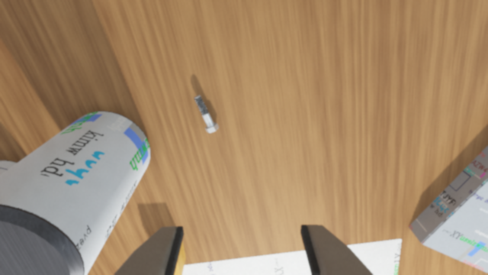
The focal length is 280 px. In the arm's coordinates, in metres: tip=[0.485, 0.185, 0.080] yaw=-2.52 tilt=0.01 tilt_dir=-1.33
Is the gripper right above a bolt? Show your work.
Bolt: at (206, 115)
Where the gripper would land: (240, 107)
Offset right in the image ~ -0.026 m
Offset up in the image ~ -0.004 m
Image right, in the arm's axes = (cos(yaw), sin(yaw)) = (cos(-2.52), sin(-2.52)) = (-0.813, -0.582)
Image up, in the arm's axes = (-sin(yaw), cos(yaw)) = (0.582, -0.813)
Move = offset right * image right + offset up * image up = -0.026 * (-0.813, -0.582) + (-0.004) * (0.582, -0.813) = (0.019, 0.018) m
Target = tip + move = (0.485, 0.185) + (0.019, 0.018) = (0.504, 0.203) m
Distance to move = sqrt(0.019**2 + 0.018**2) = 0.026 m
Lined up (within 0.02 m)? 0.026 >= 0.02, so no
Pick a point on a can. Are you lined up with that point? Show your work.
Can: at (69, 195)
Where the gripper would land: (240, 107)
Offset right in the image ~ -0.084 m
Offset up in the image ~ -0.010 m
Image right, in the arm's axes = (cos(yaw), sin(yaw)) = (cos(-2.52), sin(-2.52)) = (-0.813, -0.582)
Image up, in the arm's axes = (-sin(yaw), cos(yaw)) = (0.582, -0.813)
Move = offset right * image right + offset up * image up = -0.084 * (-0.813, -0.582) + (-0.010) * (0.582, -0.813) = (0.062, 0.057) m
Target = tip + move = (0.485, 0.185) + (0.062, 0.057) = (0.547, 0.242) m
Distance to move = sqrt(0.062**2 + 0.057**2) = 0.084 m
Lined up (within 0.02 m)? 0.084 >= 0.02, so no
